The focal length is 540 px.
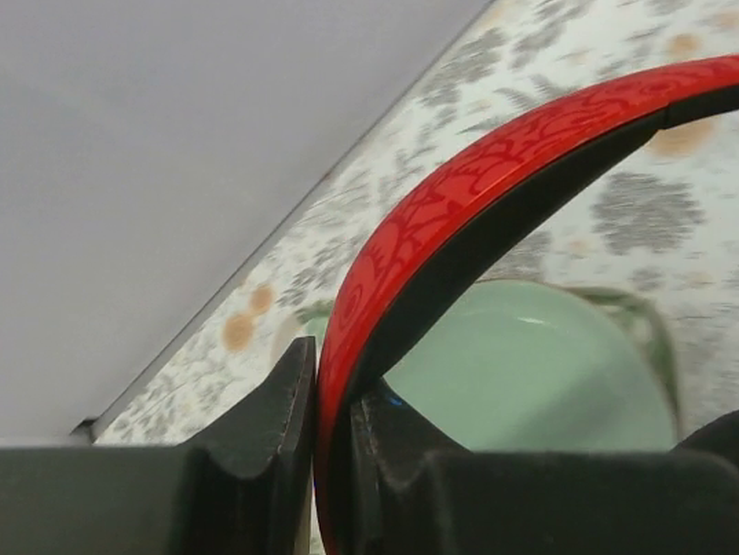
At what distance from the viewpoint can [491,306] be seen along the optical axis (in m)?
0.371

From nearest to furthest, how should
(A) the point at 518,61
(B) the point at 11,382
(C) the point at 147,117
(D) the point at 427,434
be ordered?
(D) the point at 427,434
(C) the point at 147,117
(A) the point at 518,61
(B) the point at 11,382

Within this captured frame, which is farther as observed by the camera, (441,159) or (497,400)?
(441,159)

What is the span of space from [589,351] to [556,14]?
0.862 ft

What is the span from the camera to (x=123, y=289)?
49.9cm

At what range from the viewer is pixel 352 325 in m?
0.104

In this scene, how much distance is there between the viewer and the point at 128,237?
46.1cm

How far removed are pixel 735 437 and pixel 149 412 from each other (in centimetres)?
52.2

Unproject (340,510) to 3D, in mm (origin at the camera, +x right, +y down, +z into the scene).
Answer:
(-6, 49, 112)

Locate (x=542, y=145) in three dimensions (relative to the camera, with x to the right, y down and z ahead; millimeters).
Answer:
(30, -23, 97)

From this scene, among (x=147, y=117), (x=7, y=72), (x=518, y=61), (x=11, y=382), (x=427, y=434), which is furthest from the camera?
(x=11, y=382)

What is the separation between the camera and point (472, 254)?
102 millimetres

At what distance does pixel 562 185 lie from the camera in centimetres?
10.0

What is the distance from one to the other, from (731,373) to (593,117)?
285mm

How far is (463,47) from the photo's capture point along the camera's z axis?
1.509ft

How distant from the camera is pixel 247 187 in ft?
1.609

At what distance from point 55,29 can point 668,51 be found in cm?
39.9

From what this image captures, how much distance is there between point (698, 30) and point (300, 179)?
0.325 metres

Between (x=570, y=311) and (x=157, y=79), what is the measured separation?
0.323m

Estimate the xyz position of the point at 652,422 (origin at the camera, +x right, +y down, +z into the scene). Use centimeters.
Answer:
(15.7, 8.0, 30.6)

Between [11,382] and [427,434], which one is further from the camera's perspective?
[11,382]

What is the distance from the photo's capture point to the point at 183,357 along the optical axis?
0.544m

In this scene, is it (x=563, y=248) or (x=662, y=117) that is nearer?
(x=662, y=117)
